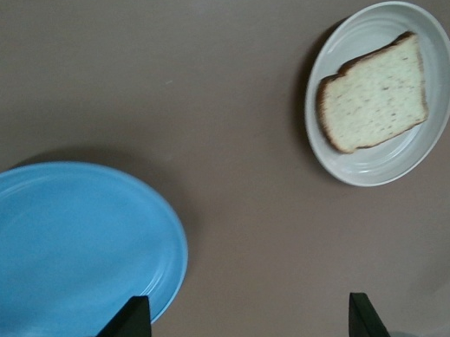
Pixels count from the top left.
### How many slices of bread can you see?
There is one slice of bread.

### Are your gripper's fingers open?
Yes, they're apart.

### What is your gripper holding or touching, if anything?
Nothing, it's empty.

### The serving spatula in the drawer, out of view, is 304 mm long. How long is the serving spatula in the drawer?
304 mm

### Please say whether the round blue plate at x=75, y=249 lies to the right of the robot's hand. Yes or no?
no

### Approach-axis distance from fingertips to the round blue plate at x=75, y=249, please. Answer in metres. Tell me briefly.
About 0.140 m along the axis.

